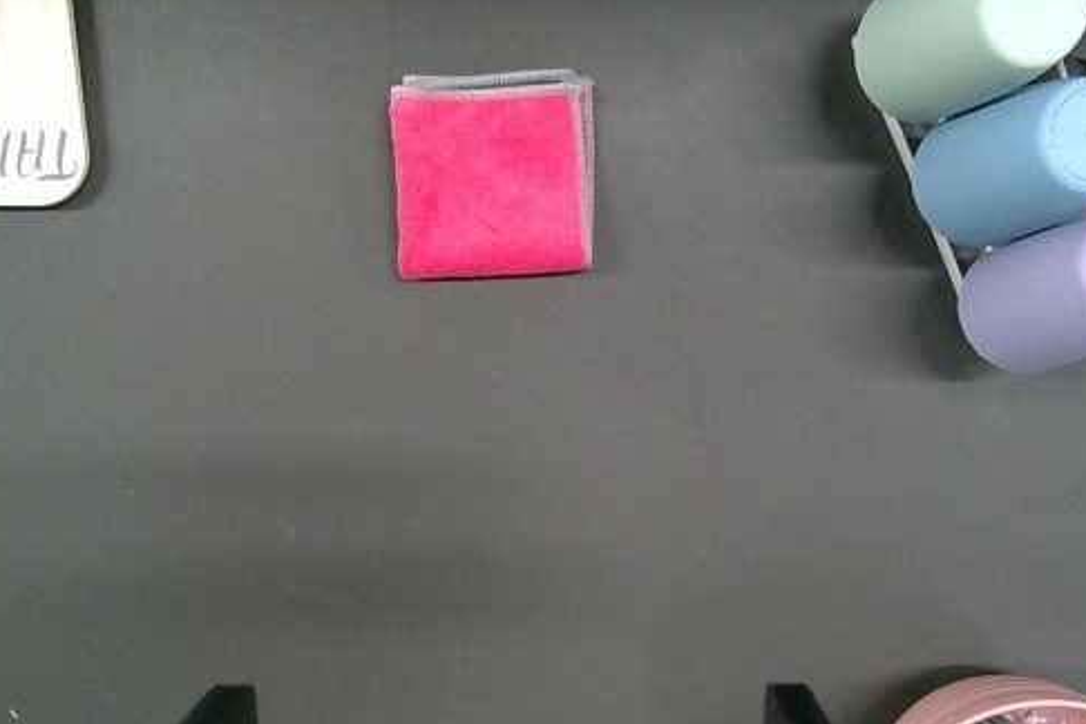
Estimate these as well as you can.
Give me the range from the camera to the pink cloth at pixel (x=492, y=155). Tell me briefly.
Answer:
The estimated depth of the pink cloth at pixel (x=492, y=155) from the camera is 20.5 in.
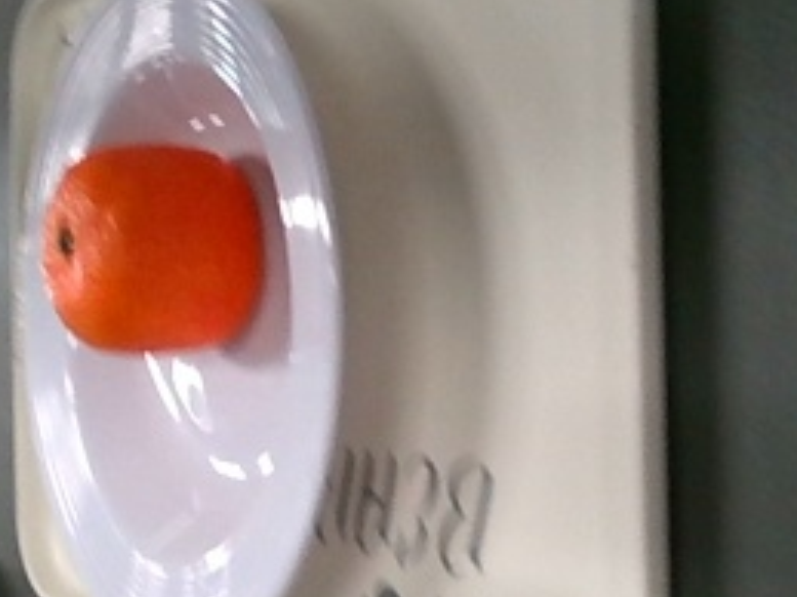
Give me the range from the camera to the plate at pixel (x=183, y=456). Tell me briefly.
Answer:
The estimated depth of the plate at pixel (x=183, y=456) from the camera is 16.8 in.
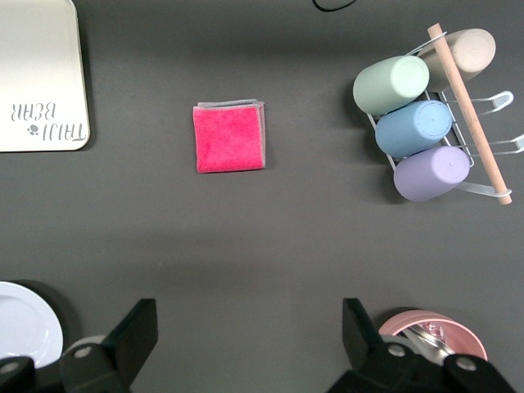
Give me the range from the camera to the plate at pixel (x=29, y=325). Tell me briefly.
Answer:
The estimated depth of the plate at pixel (x=29, y=325) from the camera is 24.6 in.
